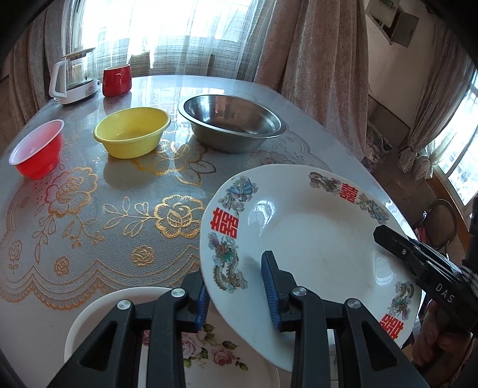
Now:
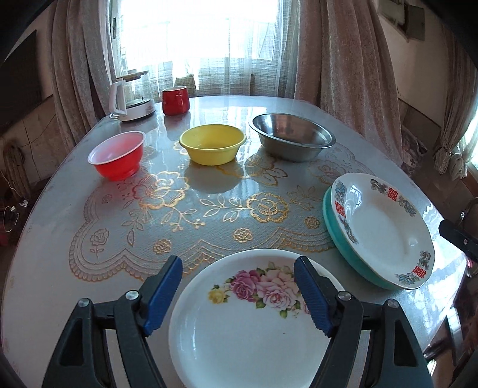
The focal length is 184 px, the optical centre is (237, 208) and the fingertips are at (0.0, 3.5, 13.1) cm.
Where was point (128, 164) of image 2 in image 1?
[46, 160]
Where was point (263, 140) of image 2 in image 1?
[193, 126]
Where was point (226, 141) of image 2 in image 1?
[151, 128]
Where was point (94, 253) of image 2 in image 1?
[11, 269]
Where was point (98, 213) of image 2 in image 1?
[16, 220]
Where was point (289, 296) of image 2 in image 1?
[194, 343]
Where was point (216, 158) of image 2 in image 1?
[129, 150]
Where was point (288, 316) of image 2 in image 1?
[192, 365]
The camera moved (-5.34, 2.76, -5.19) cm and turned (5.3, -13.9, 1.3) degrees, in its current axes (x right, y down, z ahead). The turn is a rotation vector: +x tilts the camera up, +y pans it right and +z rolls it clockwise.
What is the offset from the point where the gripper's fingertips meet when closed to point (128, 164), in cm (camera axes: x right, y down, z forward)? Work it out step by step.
In image 1: (46, 160)
Lens distortion: too large to triangulate
Depth by eye ≈ 25.3 cm
Right of the camera ≈ -17.6 cm
Down from the camera ≈ -7.0 cm
Offset = (right, down, depth) - fingertips = (-17.6, -7.0, 25.3) - (0.0, 3.5, 13.1) = (-17.6, -10.5, 12.2) cm
Between the fingers? no
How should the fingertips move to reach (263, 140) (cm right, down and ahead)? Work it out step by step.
In image 1: (193, 126)
Lens distortion: too large to triangulate
Depth by eye ≈ 31.7 cm
Right of the camera ≈ 4.8 cm
Down from the camera ≈ -12.4 cm
Offset = (right, down, depth) - fingertips = (4.8, -12.4, 31.7) - (0.0, 3.5, 13.1) = (4.8, -15.9, 18.6) cm
Between the fingers? no
